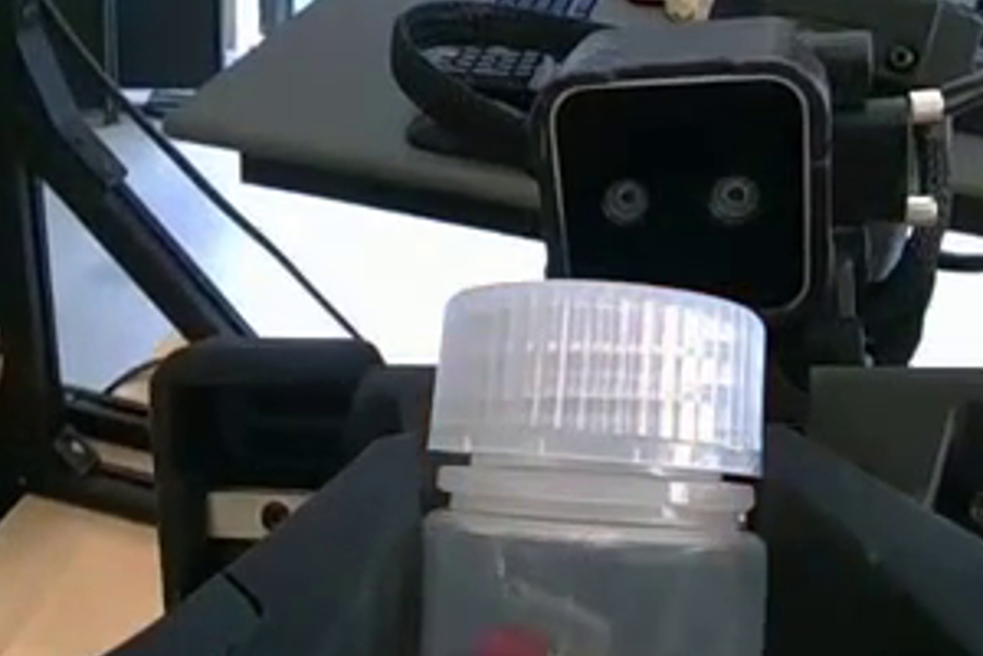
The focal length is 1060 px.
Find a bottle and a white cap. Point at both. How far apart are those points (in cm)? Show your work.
Bottle: pixel (594, 559), depth ~ 8.9 cm
White cap: pixel (604, 375), depth ~ 9.2 cm
Offset in the image plane ~ 1.5 cm
Depth offset = 9.2 - 8.9 = 0.3 cm
Straight-line distance = sqrt(offset in the image plane**2 + depth offset**2) = sqrt(1.5**2 + 0.3**2) = 1.5 cm
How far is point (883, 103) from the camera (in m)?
0.18
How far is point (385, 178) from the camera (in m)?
0.85
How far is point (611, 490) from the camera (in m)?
0.09
